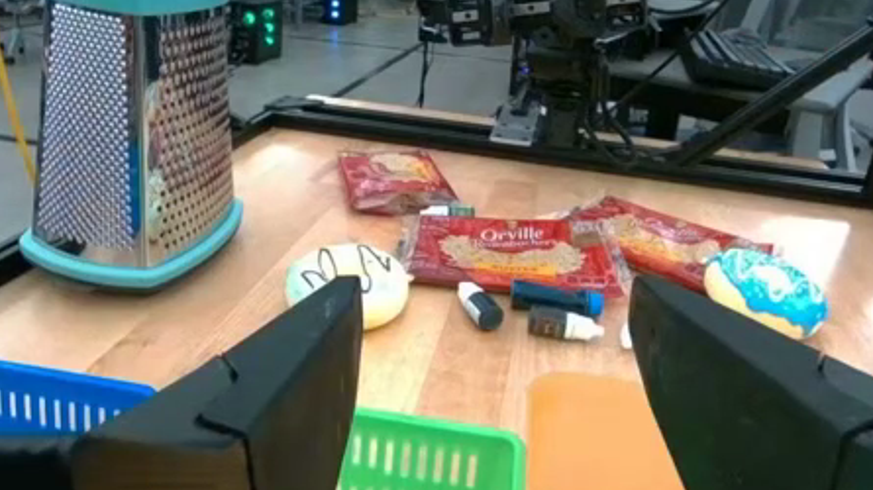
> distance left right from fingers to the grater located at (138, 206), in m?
0.204 metres left.
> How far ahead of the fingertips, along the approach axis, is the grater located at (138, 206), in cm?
28.3 centimetres.
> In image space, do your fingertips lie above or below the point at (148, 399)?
Above.
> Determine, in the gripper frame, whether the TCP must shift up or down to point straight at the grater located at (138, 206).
Down.
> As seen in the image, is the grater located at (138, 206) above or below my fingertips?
Above.
